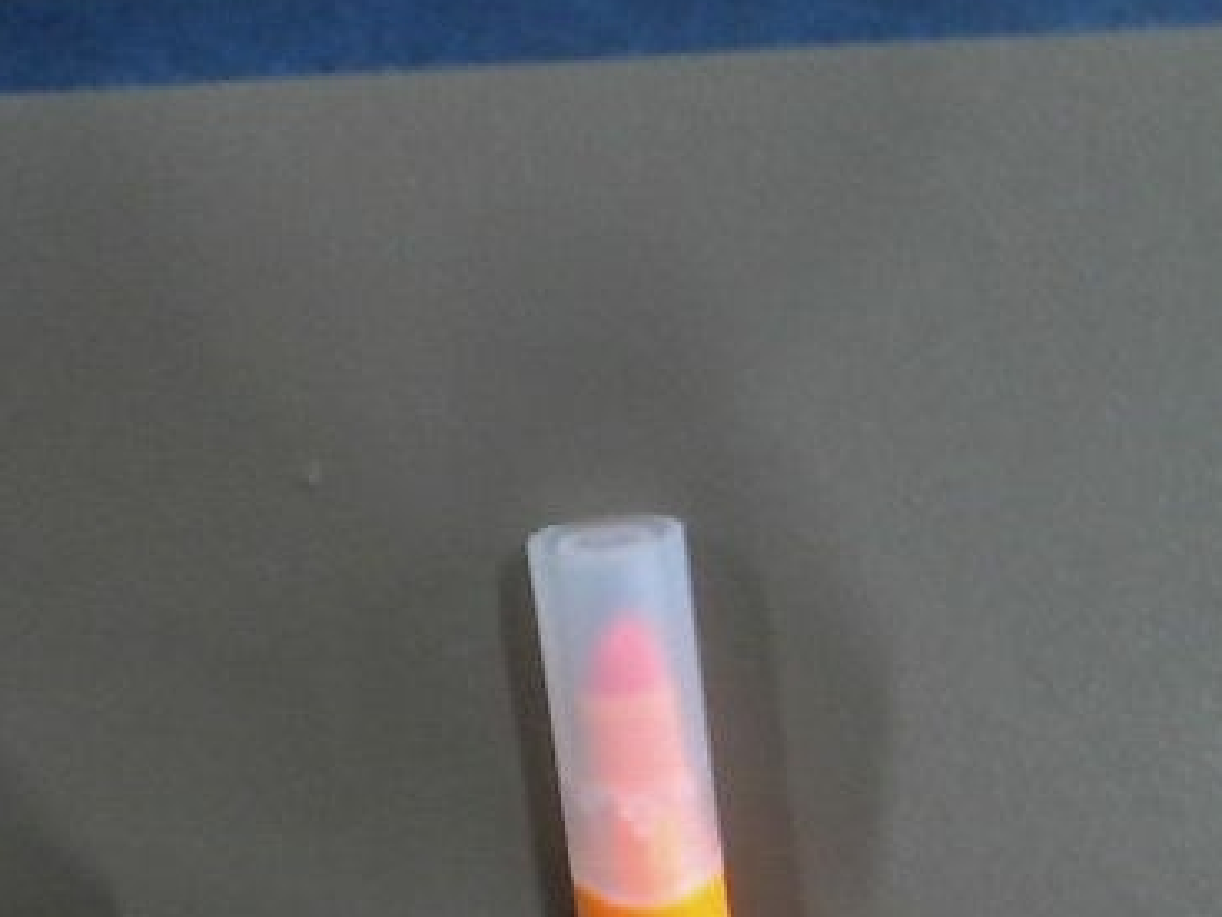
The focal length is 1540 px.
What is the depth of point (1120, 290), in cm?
15.4
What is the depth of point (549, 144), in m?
0.156
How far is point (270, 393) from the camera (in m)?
0.162
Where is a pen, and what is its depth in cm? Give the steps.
Location: (612, 579)
Edge pixels: (573, 868), (718, 851)
Apparent size = √((718 − 573)² + (868 − 851)²) = 146 px
Physical size ≈ 1.5 cm
Distance from the camera = focal length × physical size / apparent size = 1540 × 1.5 / 146 = 15.8 cm
